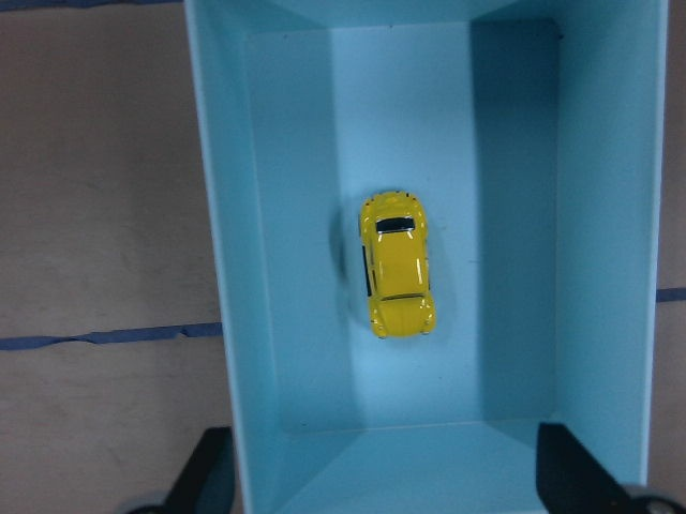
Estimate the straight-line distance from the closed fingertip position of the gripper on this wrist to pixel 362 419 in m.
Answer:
0.240

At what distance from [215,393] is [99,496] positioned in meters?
0.134

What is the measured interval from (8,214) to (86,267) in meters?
0.066

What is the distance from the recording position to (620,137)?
28.7 centimetres

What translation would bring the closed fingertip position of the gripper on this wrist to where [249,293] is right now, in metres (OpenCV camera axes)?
(-0.076, -0.034, 0.162)

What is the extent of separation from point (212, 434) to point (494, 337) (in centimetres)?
28.5

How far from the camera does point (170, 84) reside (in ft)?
1.135

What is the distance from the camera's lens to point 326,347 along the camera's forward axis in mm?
379

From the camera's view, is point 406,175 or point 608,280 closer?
point 608,280

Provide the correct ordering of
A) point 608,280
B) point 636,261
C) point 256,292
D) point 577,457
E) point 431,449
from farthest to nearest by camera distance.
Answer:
point 431,449
point 256,292
point 608,280
point 636,261
point 577,457

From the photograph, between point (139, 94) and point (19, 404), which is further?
point (19, 404)

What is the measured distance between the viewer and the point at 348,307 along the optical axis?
0.374m

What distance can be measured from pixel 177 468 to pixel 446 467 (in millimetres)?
214

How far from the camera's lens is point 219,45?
0.937ft

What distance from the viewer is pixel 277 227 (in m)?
0.363

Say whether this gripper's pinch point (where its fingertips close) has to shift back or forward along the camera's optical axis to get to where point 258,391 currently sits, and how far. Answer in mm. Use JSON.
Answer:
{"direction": "forward", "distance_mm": 170}

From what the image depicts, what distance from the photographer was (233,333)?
0.280 metres

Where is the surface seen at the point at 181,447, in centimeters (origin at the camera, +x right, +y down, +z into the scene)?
(-13.4, 15.5, 39.5)

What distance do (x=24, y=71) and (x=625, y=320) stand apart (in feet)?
1.402

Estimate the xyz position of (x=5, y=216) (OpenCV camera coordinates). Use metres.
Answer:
(-0.251, -0.027, 0.360)

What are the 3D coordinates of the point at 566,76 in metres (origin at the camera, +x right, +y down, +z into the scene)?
(0.149, -0.122, 0.340)

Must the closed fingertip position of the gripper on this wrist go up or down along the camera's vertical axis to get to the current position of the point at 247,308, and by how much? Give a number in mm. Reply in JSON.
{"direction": "up", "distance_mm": 25}

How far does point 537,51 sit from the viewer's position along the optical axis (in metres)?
0.345

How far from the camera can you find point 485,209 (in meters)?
0.364

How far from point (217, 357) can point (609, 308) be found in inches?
10.94

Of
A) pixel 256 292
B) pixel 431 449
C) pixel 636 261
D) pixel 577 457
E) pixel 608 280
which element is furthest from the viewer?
pixel 431 449

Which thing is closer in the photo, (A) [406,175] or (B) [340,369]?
(A) [406,175]
